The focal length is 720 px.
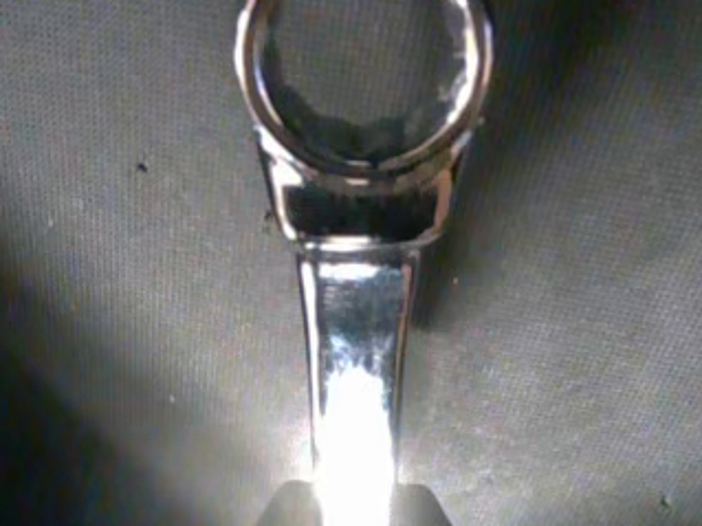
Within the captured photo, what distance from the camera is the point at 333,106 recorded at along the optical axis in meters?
0.090

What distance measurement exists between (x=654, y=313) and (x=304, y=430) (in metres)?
0.059

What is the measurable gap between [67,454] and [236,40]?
3.53 inches

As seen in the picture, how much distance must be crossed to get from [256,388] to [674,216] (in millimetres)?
69

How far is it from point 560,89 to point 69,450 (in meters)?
0.108

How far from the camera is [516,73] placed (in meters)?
0.087

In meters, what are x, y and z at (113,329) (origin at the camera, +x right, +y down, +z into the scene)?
(-0.039, 0.011, 0.118)

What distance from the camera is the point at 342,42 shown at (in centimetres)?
8.6

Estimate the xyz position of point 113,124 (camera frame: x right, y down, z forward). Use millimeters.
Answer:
(-33, -19, 99)

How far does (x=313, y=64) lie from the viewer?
8.8 cm

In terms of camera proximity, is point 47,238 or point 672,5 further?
point 47,238

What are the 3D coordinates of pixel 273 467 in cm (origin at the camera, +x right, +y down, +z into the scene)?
(-1.4, 3.7, 12.9)

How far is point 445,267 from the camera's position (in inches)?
4.02

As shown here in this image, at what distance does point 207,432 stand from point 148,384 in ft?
0.045

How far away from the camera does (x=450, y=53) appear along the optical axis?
8.3 cm

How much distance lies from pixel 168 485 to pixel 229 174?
2.65 inches

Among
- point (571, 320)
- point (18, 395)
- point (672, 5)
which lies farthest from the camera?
point (18, 395)

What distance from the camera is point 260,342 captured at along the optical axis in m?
0.115

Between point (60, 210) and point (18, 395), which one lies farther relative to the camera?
point (18, 395)

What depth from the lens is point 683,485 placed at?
116 mm

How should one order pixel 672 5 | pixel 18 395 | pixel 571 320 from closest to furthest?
pixel 672 5, pixel 571 320, pixel 18 395

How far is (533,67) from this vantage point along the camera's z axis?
0.086 m

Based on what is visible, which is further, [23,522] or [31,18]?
[23,522]
